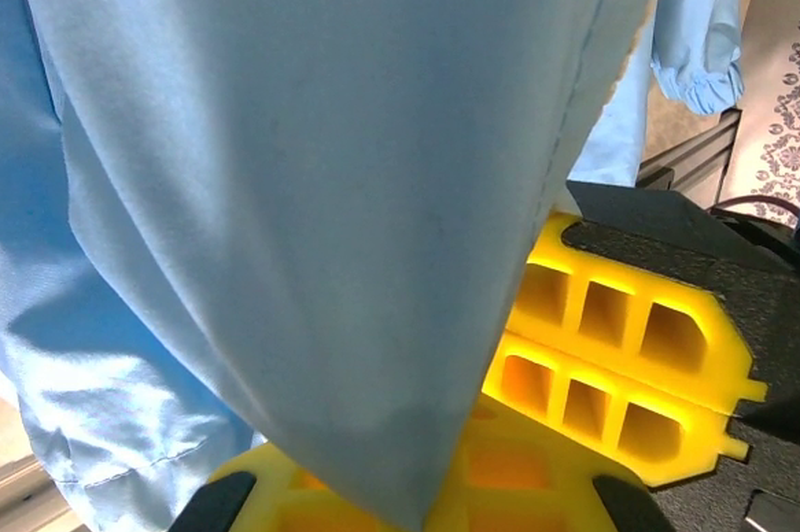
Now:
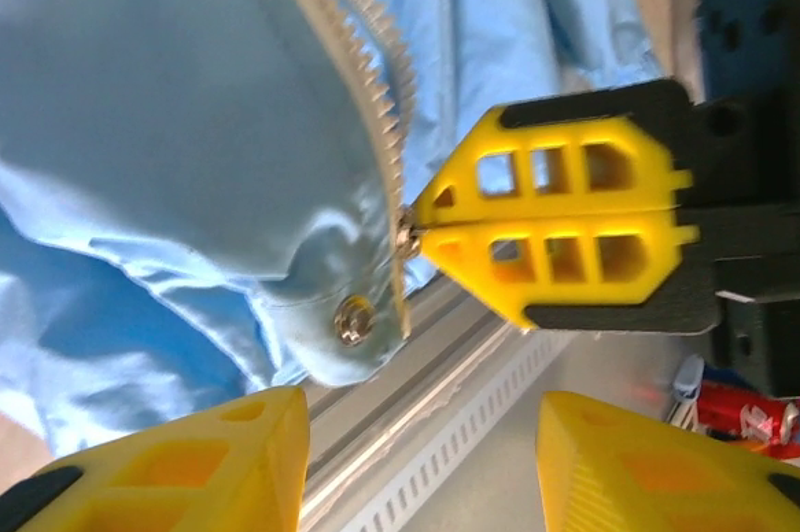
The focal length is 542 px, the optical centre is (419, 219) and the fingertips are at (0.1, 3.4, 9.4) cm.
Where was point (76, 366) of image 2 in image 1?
[51, 360]
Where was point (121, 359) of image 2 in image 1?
[107, 359]
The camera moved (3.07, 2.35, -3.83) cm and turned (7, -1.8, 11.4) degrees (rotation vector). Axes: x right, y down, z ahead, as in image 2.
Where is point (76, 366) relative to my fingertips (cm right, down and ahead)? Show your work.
In image 1: (51, 360)
Lens distortion: small
With the camera's turn undone = (51, 360) rotated by (-7, 1.8, -11.4) degrees = (101, 501)
Disparity in y = 501 − 366 = 135 px
Pixels from centre = 501 − 219 = 282 px
Depth = (focal length × move down − pixels from centre × move ahead) / disparity = (542 × 2.35 − 282 × (-3.83)) / 135 = (1273.7 − (-1080.06)) / 135 = 2353.76 / 135 = 17.4 cm
Right of the camera ≈ -11.2 cm
Down from the camera ≈ 4.8 cm
From the fingertips = (right, down, depth) − fingertips = (-11.2, 4.8, 17.4) − (0.1, 3.4, 9.4) = (-11.3, 1.4, 8.0) cm
Between the fingers? no
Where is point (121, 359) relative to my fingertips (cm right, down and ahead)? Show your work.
In image 1: (107, 359)
Lens distortion: small
With the camera's turn undone = (107, 359) rotated by (-7, 1.8, -11.4) degrees = (156, 489)
Disparity in y = 489 − 359 = 130 px
Pixels from centre = 489 − 219 = 270 px
Depth = (focal length × move down − pixels from centre × move ahead) / disparity = (542 × 2.35 − 270 × (-3.83)) / 130 = (1273.7 − (-1034.1)) / 130 = 2307.8 / 130 = 17.8 cm
Right of the camera = (x − centre x) × depth / focal length = (121 − 419) × 17.8 / 542 = -9.8 cm
Down from the camera = (y − centre y) × depth / focal length = (359 − 219) × 17.8 / 542 = 4.6 cm
From the fingertips = (right, down, depth) − fingertips = (-9.8, 4.6, 17.8) − (0.1, 3.4, 9.4) = (-9.9, 1.2, 8.4) cm
Between the fingers? no
